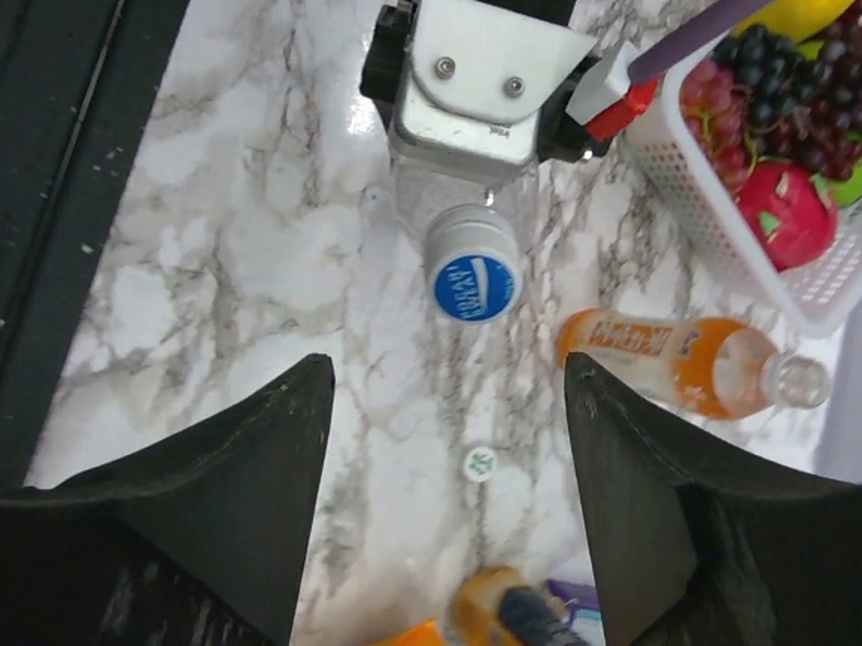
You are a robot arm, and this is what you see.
(1) Listing the bottle located at 716,369 and the small white cap located at 482,458 by position from left to right, someone accidentally reversed the order. Which ended up first, the bottle located at 716,369 or the small white cap located at 482,458?
Solution: The bottle
(2) If x increases rightward in the image, is the image x of the bottle located at 716,369 minus the image x of the small white cap located at 482,458 negative or positive?
Solution: Positive
